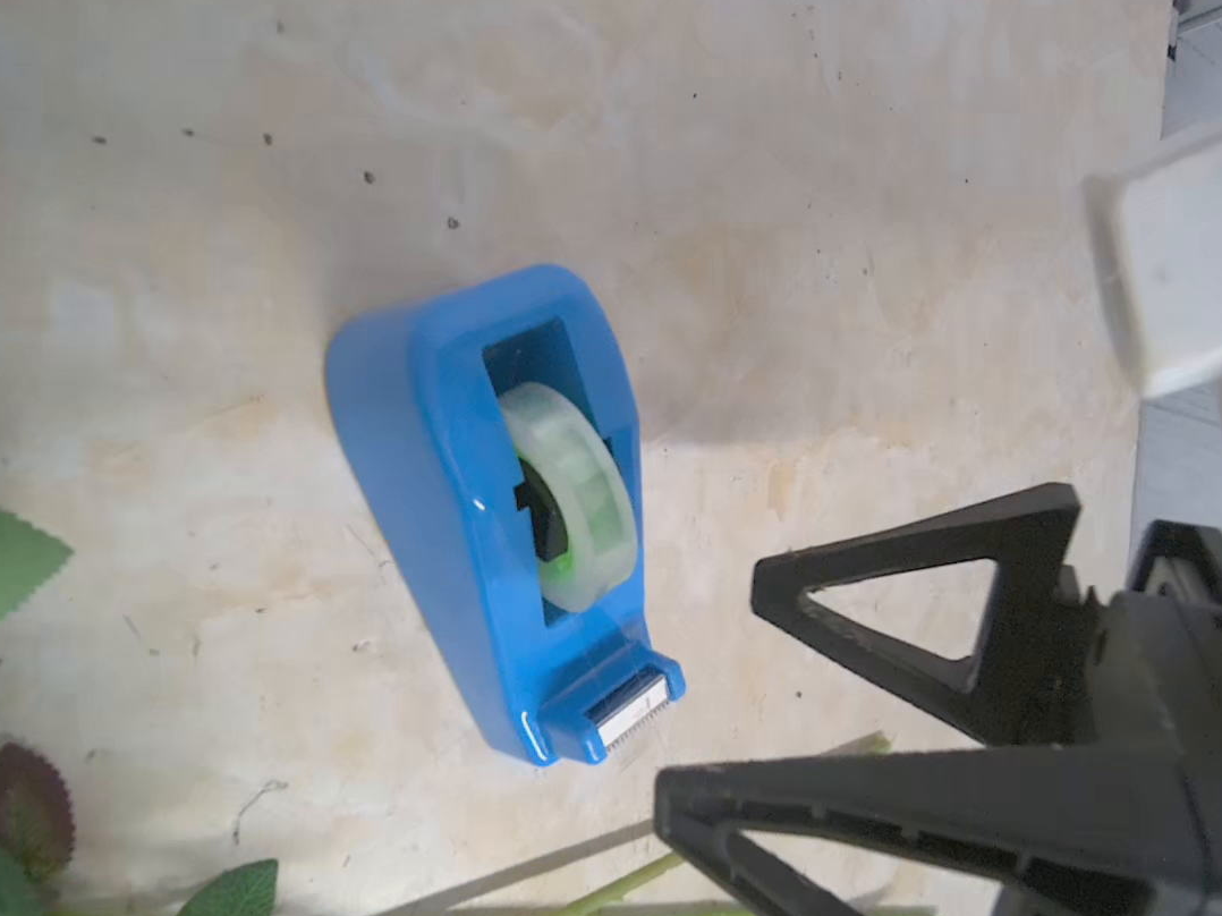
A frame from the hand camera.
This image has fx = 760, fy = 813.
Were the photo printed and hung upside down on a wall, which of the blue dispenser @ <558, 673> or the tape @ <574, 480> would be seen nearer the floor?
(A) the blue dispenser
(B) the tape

(B) the tape

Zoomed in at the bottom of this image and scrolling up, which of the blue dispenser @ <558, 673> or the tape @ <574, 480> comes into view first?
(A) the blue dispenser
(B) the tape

(A) the blue dispenser

